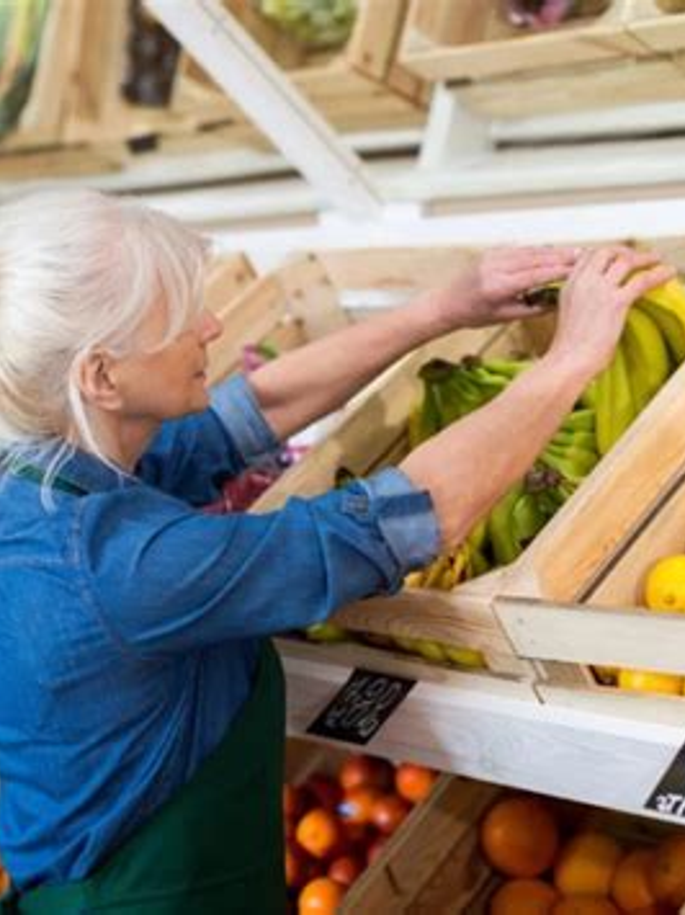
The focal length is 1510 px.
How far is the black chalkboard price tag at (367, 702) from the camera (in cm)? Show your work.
Edge pixels: (305, 731), (415, 680)
Real size ≈ 14.2 cm
Size in pixels = √((415 - 305)² + (731 - 680)²) = 121 px
Depth = focal length × real size / size in pixels = 1510 × 14.2 / 121 = 177.2 cm
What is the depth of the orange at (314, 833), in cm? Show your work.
Edge pixels: (317, 808), (317, 859)
Real size ≈ 7.6 cm
Size in pixels = 859 - 808 = 51 px
Depth = focal length × real size / size in pixels = 1510 × 7.6 / 51 = 225.0 cm
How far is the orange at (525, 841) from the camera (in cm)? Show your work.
Edge pixels: (520, 794), (520, 878)
Real size ≈ 11.2 cm
Size in pixels = 878 - 794 = 84 px
Depth = focal length × real size / size in pixels = 1510 × 11.2 / 84 = 201.3 cm
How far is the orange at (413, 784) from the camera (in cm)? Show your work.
Edge pixels: (393, 780), (436, 780)
Real size ≈ 6.4 cm
Size in pixels = 436 - 393 = 43 px
Depth = focal length × real size / size in pixels = 1510 × 6.4 / 43 = 224.7 cm
